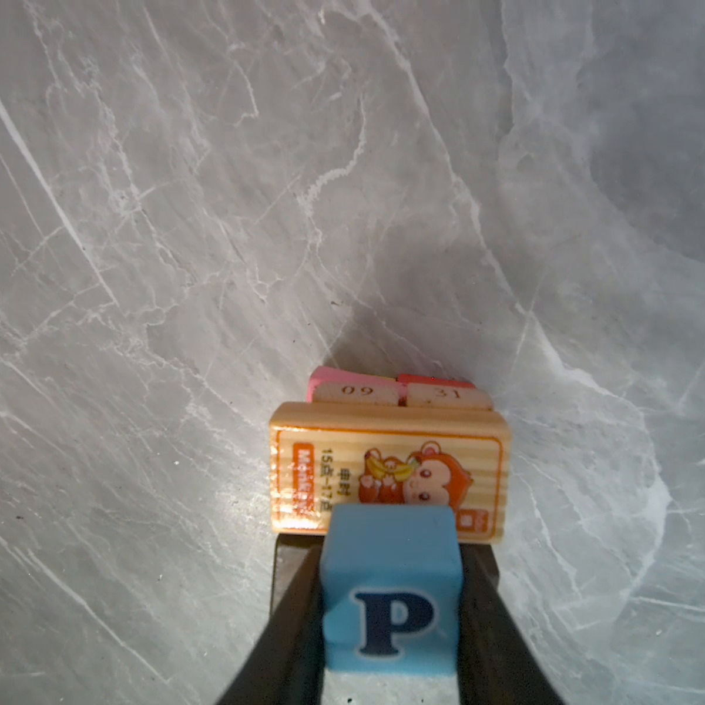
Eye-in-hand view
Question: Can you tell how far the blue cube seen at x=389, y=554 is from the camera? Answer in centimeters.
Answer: 8.2

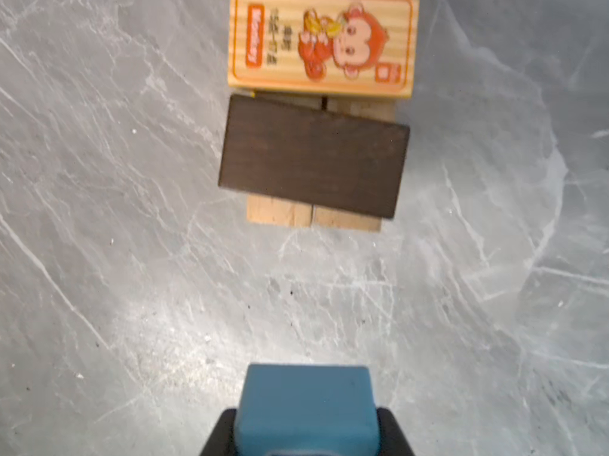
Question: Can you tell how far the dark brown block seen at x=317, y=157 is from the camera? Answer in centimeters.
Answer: 13.1

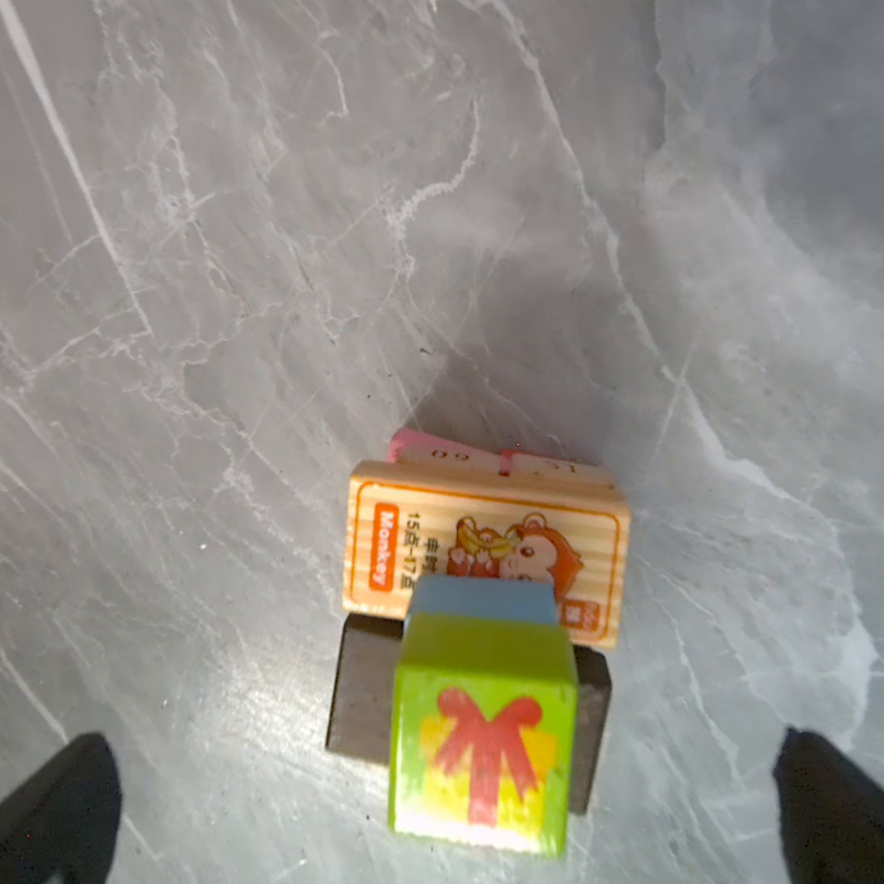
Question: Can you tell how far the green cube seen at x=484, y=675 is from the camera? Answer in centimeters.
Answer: 10.8

